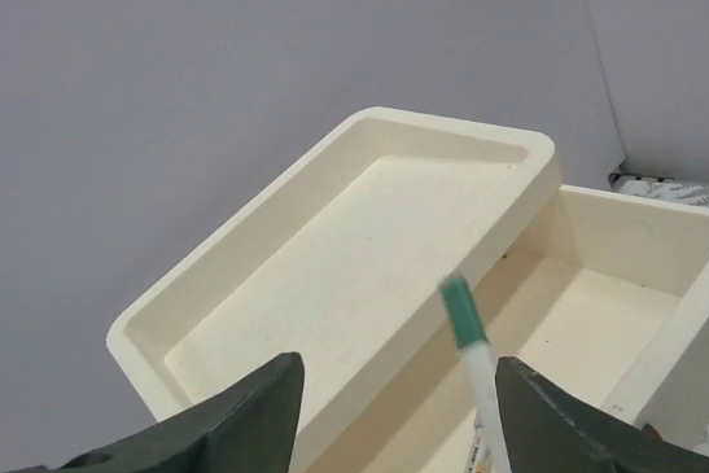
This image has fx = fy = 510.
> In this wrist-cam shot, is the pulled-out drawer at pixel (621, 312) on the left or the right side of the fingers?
It's right for the pulled-out drawer at pixel (621, 312).
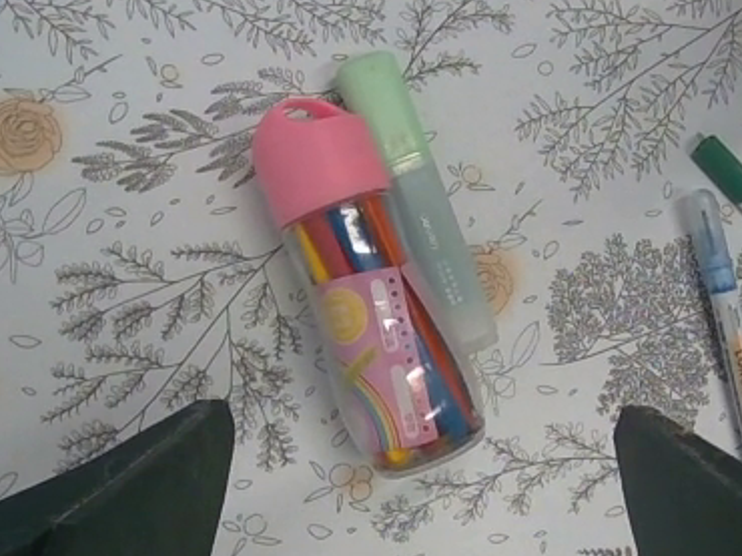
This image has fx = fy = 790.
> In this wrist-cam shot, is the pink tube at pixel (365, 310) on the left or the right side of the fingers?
It's left for the pink tube at pixel (365, 310).
